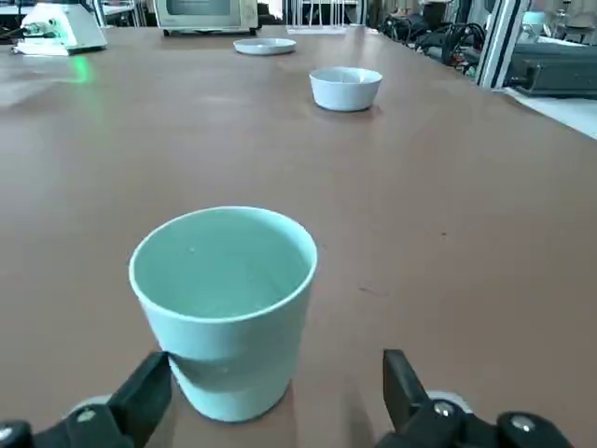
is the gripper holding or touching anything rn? Not holding anything, left finger is right by the cup
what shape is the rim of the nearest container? It's round, seen as an oval from this angle.
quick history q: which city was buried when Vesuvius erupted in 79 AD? Pompeii was buried by the eruption, along with nearby towns like Herculaneum.
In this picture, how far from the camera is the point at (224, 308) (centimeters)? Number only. 19.9
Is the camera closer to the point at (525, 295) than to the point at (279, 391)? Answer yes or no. no
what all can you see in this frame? A pale green cup, a small white bowl, a shallow white dish, a brown tabletop, black gripper fingers, and some equipment and cables at the back.
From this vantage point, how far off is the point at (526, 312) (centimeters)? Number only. 23.5
